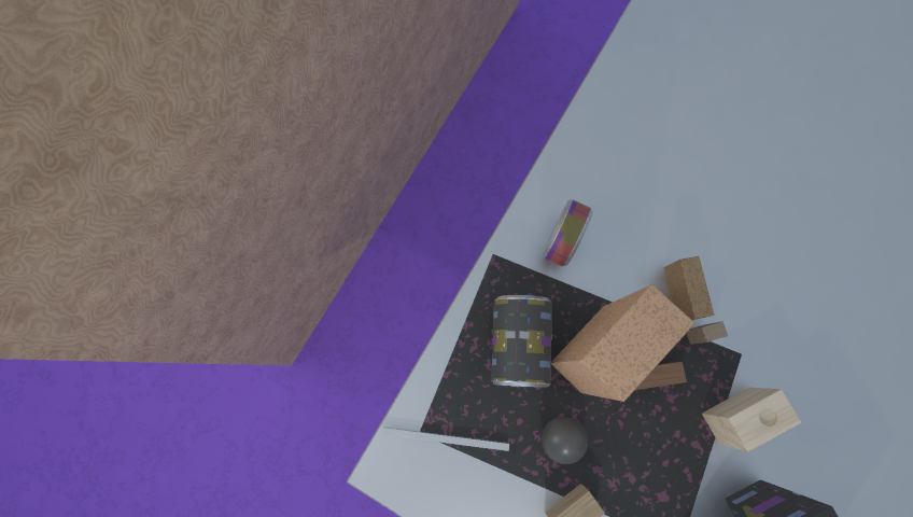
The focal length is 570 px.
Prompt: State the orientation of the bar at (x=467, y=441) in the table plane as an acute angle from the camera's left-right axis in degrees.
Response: 7

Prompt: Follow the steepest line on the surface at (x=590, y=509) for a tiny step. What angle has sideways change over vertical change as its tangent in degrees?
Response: 90

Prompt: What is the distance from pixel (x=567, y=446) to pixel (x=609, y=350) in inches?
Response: 7

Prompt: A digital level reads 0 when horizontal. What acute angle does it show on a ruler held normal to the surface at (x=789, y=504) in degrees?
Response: 0

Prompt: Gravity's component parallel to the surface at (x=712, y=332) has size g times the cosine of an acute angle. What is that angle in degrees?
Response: 89

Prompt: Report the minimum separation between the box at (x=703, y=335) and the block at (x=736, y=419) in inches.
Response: 3

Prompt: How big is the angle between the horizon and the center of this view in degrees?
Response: 79

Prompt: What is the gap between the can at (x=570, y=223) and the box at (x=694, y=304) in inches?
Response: 5

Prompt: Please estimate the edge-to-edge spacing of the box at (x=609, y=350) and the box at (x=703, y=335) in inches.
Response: 3

